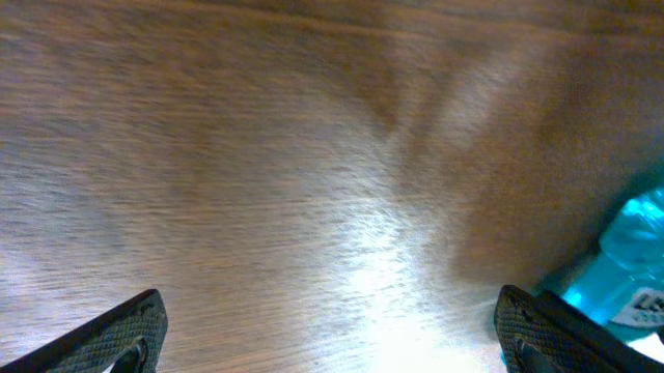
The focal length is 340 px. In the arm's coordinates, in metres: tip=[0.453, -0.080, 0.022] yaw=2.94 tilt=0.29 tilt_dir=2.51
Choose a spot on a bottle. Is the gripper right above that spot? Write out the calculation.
Bottle: pixel (628, 300)
Going straight down, the gripper lands at: (307, 236)
Error right in the picture ≈ 0.158 m
Error up in the picture ≈ -0.058 m
Picture right, in the arm's axes = (cos(yaw), sin(yaw)) = (cos(2.94), sin(2.94)) = (-0.980, 0.200)
Picture up, in the arm's axes = (-sin(yaw), cos(yaw)) = (-0.200, -0.980)
Move = error right × picture right + error up × picture up = 0.158 × (-0.980, 0.200) + (-0.058) × (-0.200, -0.980) = (-0.143, 0.088) m
Goal = tip + move = (0.453, -0.080) + (-0.143, 0.088) = (0.310, 0.008) m
Length of the move = √((-0.143)² + 0.088²) = 0.168 m
Lined up (within 0.02 m)? 0.168 ≥ 0.02, so no
